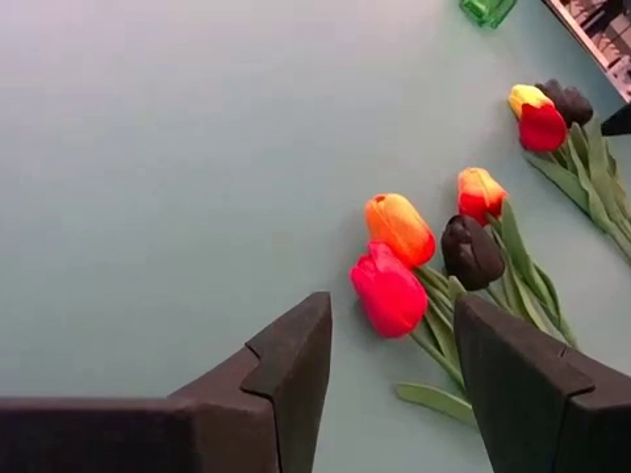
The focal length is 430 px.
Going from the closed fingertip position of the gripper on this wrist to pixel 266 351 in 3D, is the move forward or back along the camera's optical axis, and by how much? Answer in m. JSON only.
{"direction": "back", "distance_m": 0.035}

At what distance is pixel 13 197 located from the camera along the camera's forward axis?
0.181 metres

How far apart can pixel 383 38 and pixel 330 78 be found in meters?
0.086

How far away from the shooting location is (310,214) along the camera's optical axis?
9.45 inches

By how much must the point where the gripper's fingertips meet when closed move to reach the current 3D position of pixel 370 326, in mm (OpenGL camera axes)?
(8, -28, -117)

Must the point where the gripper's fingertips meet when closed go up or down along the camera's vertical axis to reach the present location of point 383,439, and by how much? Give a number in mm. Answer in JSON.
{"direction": "down", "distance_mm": 78}

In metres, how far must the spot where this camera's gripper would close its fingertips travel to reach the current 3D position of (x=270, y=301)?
0.109

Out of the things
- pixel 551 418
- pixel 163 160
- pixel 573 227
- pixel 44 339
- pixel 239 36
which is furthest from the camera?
pixel 573 227

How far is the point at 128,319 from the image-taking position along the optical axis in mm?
179

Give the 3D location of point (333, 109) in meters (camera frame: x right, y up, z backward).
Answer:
(0.013, 0.085, -0.286)

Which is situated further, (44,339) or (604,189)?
(604,189)

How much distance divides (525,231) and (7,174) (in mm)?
323

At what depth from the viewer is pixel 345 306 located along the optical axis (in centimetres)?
22.4

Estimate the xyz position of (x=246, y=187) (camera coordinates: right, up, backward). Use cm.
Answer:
(-3.6, 2.6, -23.0)

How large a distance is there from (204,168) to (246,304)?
7.3 cm

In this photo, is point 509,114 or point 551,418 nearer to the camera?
point 551,418

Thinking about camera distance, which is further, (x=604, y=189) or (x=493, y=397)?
(x=604, y=189)

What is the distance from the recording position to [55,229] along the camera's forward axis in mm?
182

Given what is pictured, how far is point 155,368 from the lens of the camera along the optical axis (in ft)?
0.574

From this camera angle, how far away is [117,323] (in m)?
0.176

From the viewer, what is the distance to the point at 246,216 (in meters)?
0.222

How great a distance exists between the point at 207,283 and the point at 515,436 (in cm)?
15.4

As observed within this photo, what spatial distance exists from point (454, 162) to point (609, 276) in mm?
181

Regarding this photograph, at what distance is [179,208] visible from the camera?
209 millimetres

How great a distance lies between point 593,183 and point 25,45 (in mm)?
424

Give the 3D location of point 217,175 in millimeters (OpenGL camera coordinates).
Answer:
(-50, 31, -226)

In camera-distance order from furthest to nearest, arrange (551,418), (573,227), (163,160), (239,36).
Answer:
(573,227)
(239,36)
(163,160)
(551,418)
